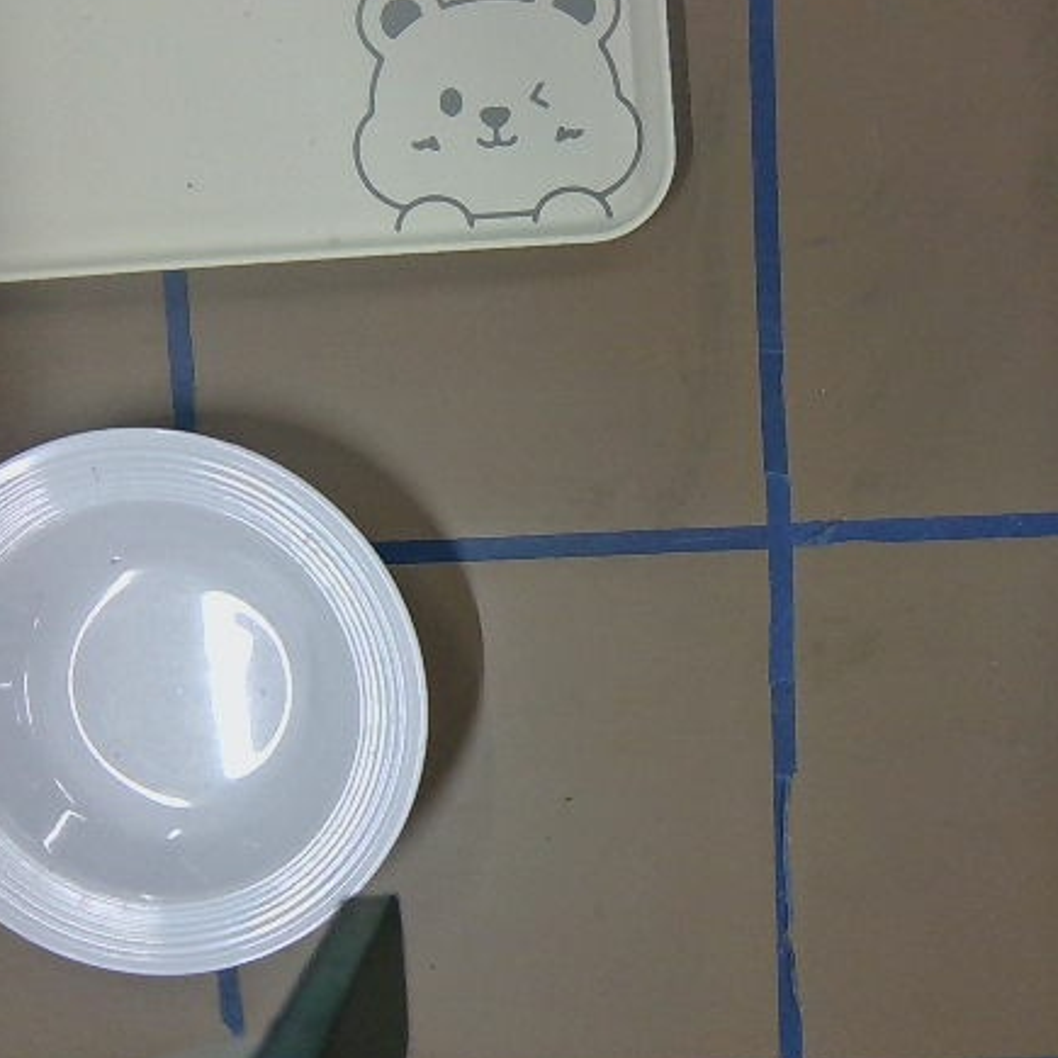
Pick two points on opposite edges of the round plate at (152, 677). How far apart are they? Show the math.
True span ≈ 22.3 cm
Edge pixels: (150, 431), (150, 971)
Span in pixels = 971 - 431 = 540 px
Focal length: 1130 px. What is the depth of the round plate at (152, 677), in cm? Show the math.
Distance from the camera = focal length * true span / span in pixels = 1130 * 22.3 / 540 = 46.7 cm
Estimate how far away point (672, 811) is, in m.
0.485
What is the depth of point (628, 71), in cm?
44.9
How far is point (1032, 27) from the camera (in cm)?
44.7
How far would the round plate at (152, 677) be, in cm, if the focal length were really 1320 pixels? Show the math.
Distance from the camera = focal length * true span / span in pixels = 1320 * 22.3 / 540 = 54.5 cm
